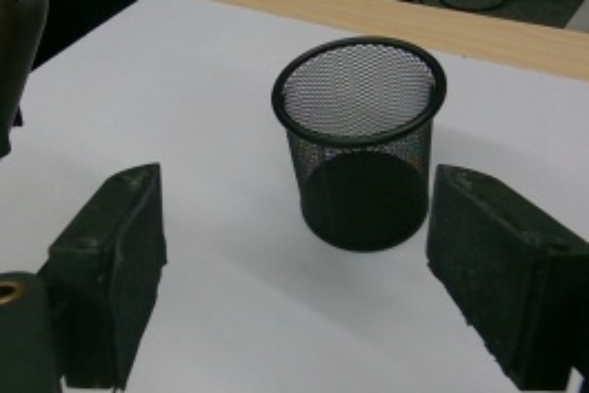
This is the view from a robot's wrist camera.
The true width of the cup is 7.5cm.
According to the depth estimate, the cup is 29.6cm from the camera.
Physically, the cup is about 12.6cm in length.
